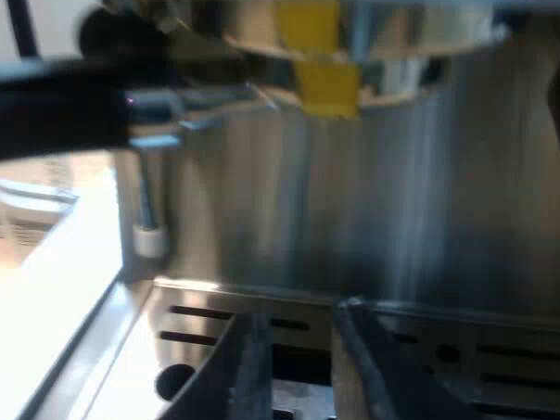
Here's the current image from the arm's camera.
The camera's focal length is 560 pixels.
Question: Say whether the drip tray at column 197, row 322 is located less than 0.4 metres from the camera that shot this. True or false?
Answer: true

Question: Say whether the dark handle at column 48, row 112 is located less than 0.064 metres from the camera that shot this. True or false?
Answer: false

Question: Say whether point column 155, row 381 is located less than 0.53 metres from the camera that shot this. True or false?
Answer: true

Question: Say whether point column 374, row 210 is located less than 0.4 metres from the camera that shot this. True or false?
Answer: true

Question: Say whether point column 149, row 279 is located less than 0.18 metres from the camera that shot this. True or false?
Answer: false

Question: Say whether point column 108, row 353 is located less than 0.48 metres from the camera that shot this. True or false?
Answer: true

